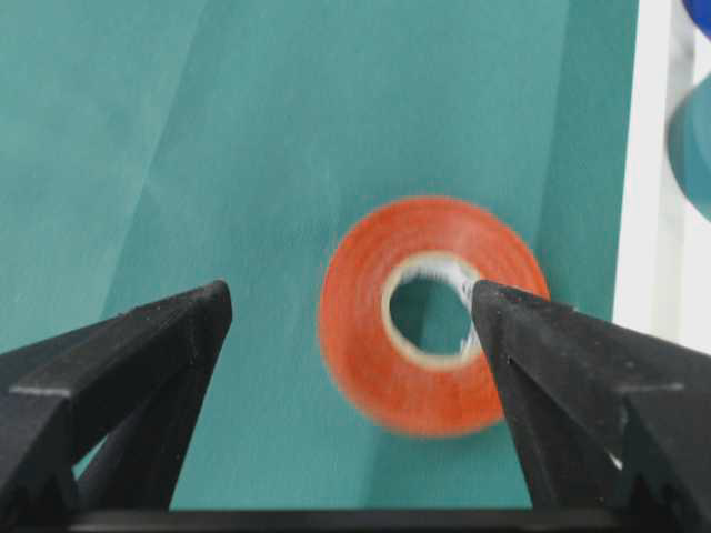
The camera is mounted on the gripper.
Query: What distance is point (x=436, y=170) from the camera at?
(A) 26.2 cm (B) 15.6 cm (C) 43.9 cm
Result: (A)
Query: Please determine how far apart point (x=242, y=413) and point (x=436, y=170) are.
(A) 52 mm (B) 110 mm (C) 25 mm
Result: (B)
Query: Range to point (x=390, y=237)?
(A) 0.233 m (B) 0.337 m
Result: (A)
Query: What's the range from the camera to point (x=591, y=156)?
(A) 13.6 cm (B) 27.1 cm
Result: (B)
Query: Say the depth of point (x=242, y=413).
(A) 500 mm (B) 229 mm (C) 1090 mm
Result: (B)
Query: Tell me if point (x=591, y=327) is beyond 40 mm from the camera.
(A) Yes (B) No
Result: (A)
